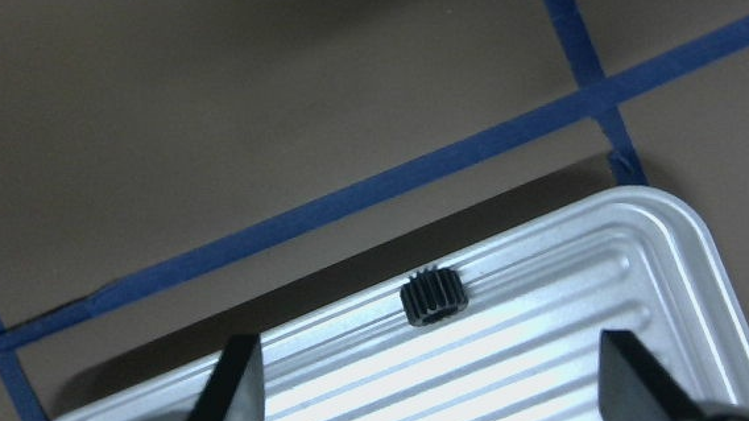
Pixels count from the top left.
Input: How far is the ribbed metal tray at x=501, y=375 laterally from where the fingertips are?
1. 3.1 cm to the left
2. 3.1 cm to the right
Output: 2
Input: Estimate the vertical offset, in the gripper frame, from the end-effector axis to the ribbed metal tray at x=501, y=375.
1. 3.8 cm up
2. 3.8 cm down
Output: 2
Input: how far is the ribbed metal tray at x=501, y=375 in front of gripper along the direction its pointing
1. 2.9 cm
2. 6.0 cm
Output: 2
